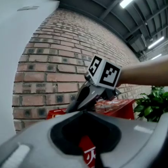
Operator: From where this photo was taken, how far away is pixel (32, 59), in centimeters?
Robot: 24.8 cm
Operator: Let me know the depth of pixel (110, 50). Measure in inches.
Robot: 28.2 in
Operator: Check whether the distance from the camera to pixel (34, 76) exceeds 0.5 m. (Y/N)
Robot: N
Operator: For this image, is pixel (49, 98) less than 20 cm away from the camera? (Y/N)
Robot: N
